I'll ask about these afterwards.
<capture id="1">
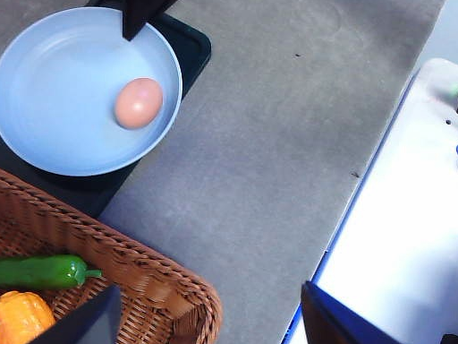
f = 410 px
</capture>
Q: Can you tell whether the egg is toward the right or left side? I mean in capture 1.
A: left
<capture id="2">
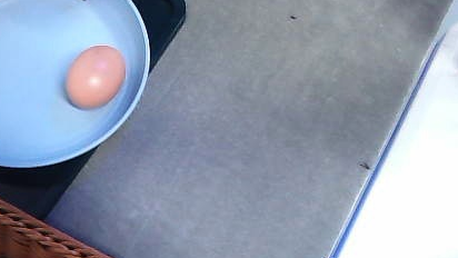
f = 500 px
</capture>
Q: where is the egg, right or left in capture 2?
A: left
